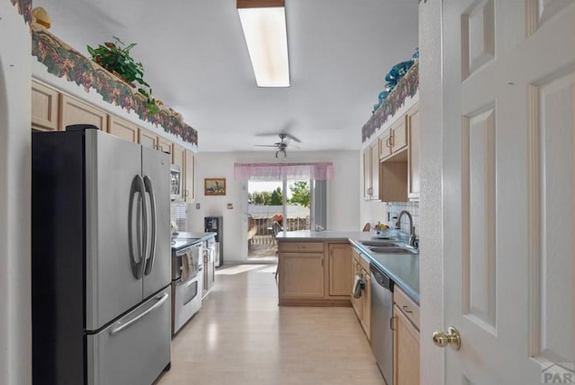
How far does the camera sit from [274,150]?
640 centimetres

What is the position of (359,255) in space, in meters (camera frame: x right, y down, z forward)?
(0.72, 0.63, 3.02)

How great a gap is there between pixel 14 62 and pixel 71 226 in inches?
29.4

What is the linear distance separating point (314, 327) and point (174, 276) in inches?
59.1

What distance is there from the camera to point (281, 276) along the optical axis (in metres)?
3.74

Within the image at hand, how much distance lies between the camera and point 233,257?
21.2 feet

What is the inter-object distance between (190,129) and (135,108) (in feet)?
4.63

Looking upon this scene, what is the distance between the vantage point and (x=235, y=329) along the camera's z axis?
10.1 feet

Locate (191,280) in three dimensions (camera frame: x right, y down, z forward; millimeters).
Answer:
(-1026, 939, 3222)

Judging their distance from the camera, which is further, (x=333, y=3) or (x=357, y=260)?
(x=357, y=260)

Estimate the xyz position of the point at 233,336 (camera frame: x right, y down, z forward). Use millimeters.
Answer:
(-524, 1388, 2907)

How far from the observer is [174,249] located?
2853 millimetres

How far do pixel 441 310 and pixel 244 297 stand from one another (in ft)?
11.0

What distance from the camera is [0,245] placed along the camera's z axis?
1.26m

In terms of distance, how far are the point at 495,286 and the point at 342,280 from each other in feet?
10.0

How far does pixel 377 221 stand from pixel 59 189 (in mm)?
4392

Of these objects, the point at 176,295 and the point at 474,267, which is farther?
the point at 176,295

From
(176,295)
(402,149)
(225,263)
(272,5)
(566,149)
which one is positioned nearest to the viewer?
(566,149)

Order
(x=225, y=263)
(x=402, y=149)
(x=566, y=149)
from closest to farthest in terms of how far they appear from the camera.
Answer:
(x=566, y=149) → (x=402, y=149) → (x=225, y=263)

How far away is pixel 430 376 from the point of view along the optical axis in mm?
1210

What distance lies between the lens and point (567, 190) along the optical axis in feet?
1.84

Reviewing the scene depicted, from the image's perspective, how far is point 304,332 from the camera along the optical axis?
301 centimetres

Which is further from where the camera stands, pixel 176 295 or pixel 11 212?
pixel 176 295
